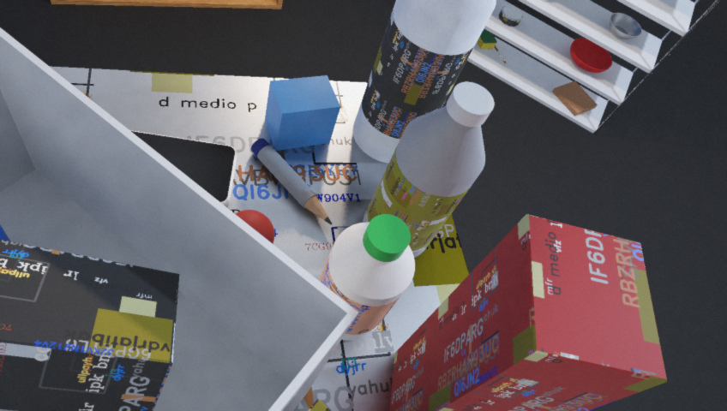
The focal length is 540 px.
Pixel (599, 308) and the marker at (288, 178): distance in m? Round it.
0.32
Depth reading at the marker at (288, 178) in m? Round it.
0.50
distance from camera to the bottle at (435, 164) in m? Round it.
0.39
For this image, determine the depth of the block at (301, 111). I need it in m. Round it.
0.49
